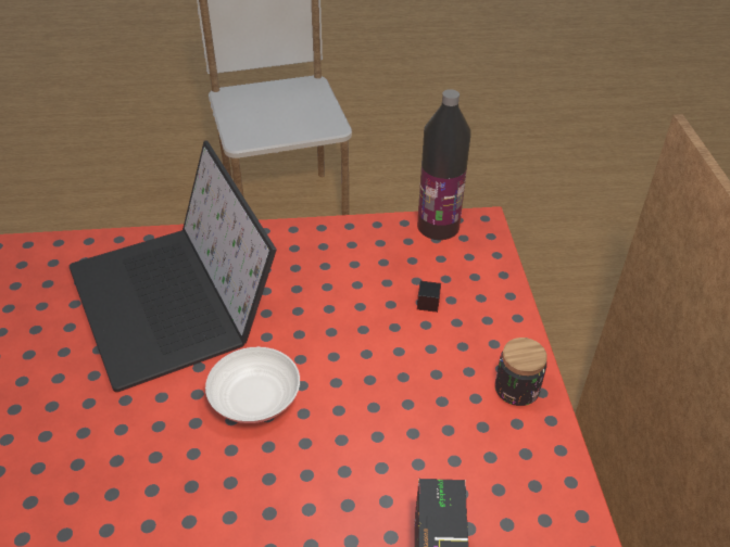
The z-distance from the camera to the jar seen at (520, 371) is 1.22 metres.
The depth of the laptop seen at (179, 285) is 1.46 metres.
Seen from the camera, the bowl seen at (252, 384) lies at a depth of 1.30 metres.
